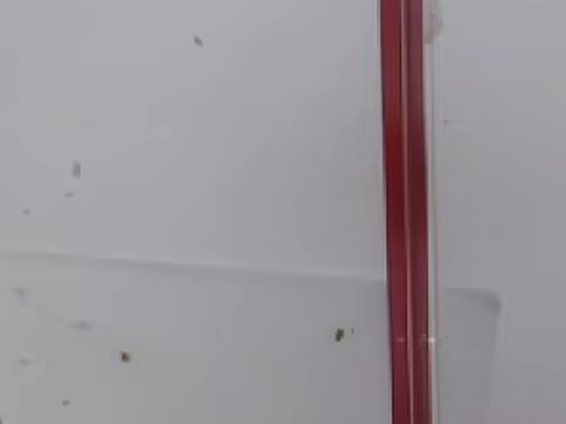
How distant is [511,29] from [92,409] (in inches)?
5.83

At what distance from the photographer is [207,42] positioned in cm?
23.3

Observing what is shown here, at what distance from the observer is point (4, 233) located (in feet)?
0.816

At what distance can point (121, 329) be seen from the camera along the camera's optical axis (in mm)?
250

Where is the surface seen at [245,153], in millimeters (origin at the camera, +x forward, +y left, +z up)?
(237, 9, 15)

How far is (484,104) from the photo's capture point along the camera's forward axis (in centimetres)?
22.7

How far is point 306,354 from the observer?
0.245 m

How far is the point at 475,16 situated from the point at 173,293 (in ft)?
0.342

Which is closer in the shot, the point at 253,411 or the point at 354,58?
the point at 354,58

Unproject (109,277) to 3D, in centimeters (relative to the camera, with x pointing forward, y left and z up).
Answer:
(24.8, 4.5, -1.7)

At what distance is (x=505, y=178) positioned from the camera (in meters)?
0.230

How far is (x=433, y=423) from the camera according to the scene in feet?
0.802

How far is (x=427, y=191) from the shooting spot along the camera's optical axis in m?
0.233

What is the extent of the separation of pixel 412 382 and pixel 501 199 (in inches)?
2.12

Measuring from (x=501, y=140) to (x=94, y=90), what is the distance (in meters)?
0.103

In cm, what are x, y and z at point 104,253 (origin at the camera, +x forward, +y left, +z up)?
(24.6, 4.7, -1.1)

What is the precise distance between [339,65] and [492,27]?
38 mm

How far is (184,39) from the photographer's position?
233 mm
